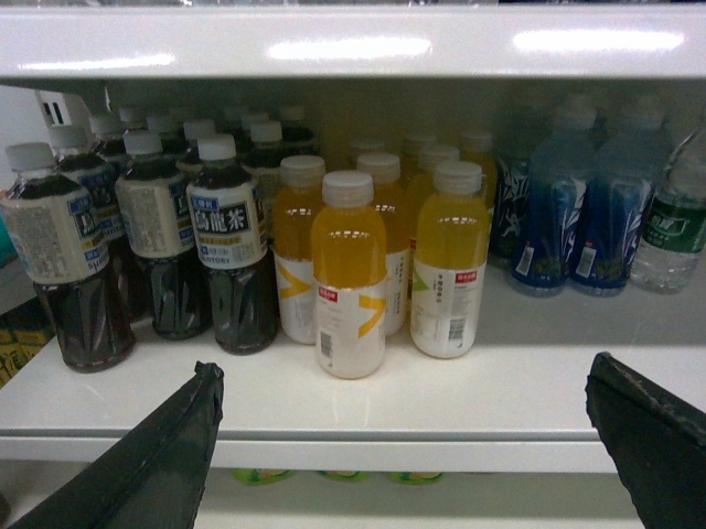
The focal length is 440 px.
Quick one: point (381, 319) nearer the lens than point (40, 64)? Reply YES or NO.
NO
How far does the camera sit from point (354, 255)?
It's about 0.351 metres away.
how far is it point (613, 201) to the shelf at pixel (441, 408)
Straight line: 0.309 metres.
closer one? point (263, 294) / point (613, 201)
Point (263, 294) is the nearer one.
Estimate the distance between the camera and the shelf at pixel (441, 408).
Maybe 0.383 metres.
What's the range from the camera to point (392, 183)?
Estimated at 0.400 metres.
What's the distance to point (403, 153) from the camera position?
Close to 0.486 metres.
